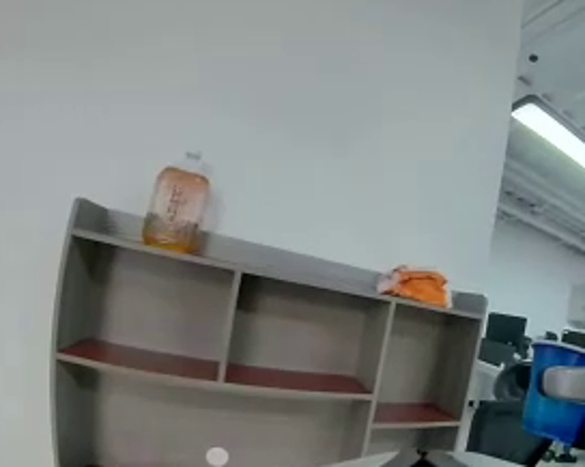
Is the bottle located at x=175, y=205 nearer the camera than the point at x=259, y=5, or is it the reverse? bottle located at x=175, y=205
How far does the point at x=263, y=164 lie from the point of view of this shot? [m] 0.773
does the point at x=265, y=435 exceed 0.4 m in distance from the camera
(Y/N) Y
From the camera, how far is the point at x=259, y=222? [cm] 75.6
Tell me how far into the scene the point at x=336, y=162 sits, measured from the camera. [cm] 79.5
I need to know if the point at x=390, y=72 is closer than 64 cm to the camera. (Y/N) N
